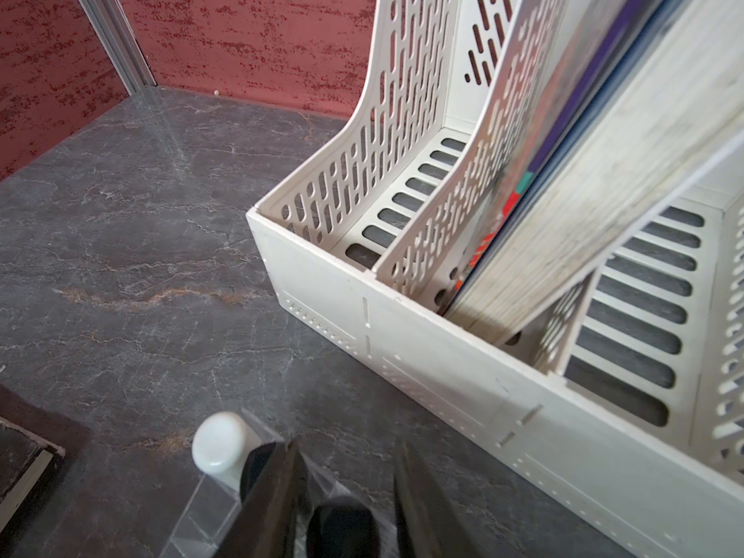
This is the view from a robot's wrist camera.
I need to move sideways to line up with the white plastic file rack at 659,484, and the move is 106 millimetres right.
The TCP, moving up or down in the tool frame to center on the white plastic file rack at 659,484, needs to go 24 millimetres down.
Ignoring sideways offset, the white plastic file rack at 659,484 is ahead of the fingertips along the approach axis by 10 millimetres.
